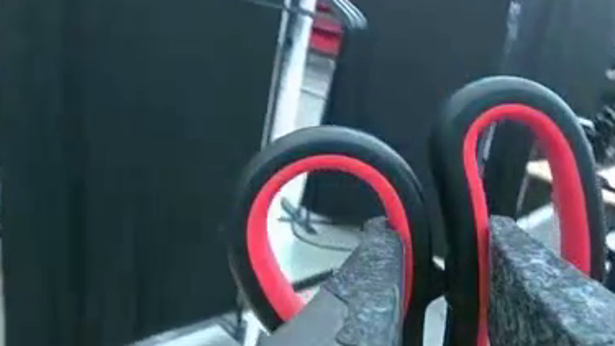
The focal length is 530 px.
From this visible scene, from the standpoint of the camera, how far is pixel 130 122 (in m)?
1.455

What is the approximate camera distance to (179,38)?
144.2cm

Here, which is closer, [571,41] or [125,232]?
[125,232]

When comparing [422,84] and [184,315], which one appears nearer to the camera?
[184,315]

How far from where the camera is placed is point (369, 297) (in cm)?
7.1

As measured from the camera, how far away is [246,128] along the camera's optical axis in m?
1.691

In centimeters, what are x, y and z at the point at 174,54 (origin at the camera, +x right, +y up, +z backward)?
(-34.4, 31.5, -145.2)

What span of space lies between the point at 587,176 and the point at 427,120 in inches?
99.47

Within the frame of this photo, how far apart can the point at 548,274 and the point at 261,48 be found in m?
1.584

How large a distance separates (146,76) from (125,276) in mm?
595

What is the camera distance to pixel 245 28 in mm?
1542

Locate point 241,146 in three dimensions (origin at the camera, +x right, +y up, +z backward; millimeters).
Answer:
(-198, 84, -1708)

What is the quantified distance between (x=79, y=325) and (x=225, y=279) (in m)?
0.458

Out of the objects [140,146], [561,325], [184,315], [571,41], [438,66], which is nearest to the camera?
[561,325]

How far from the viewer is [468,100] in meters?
0.096

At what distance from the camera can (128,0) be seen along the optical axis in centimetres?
132.9

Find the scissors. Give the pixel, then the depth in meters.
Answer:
(419, 236), 0.096 meters

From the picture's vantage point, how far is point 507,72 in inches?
93.91
